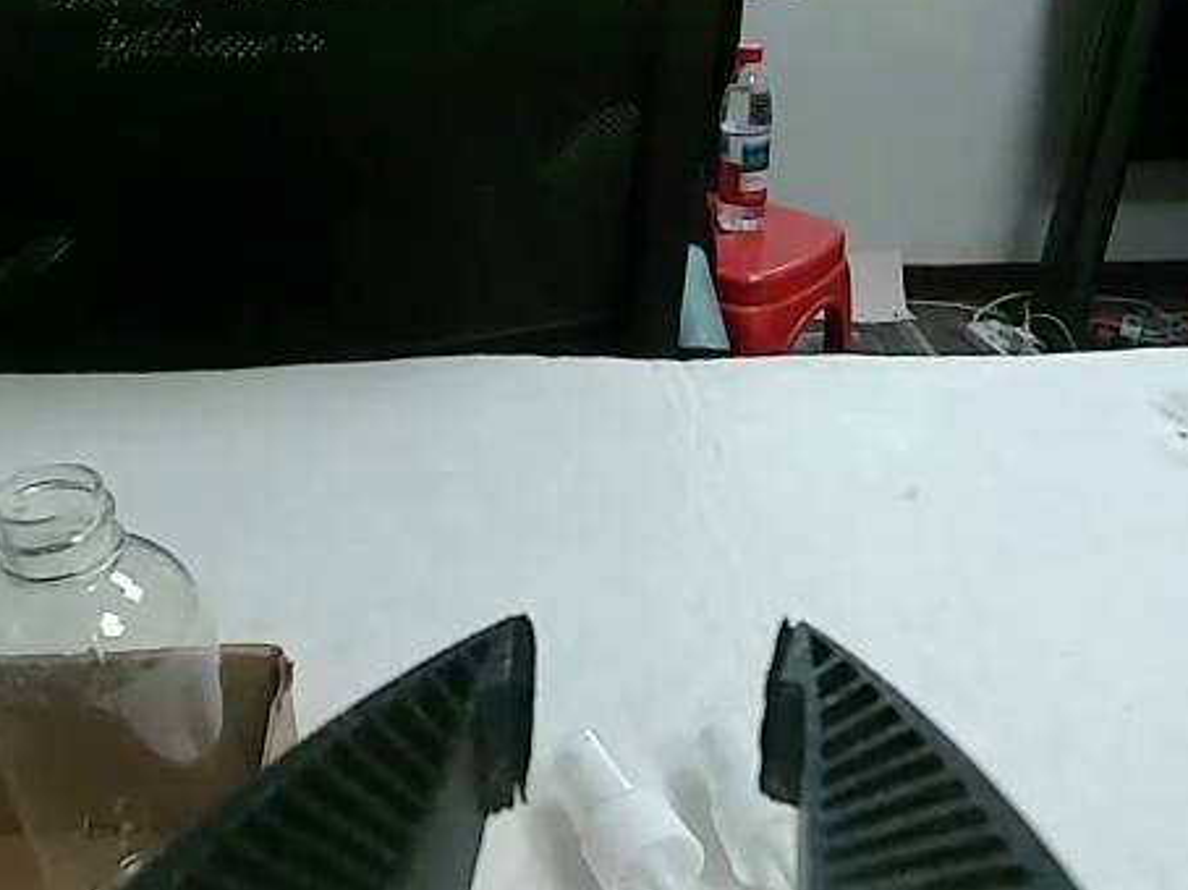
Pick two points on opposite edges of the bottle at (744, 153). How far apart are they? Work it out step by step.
Actual size ~ 21.3 cm
Edge pixels: (742, 232), (749, 43)
Apparent size = sqrt((749 - 742)**2 + (232 - 43)**2) = 189 px
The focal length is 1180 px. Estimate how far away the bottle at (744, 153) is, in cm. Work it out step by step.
Distance from the camera = focal length * actual size / apparent size = 1180 * 21.3 / 189 = 133.0 cm
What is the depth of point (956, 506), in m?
0.385
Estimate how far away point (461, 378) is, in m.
0.462
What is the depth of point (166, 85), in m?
0.530
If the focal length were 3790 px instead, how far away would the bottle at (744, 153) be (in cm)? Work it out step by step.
Distance from the camera = focal length * actual size / apparent size = 3790 * 21.3 / 189 = 427.1 cm
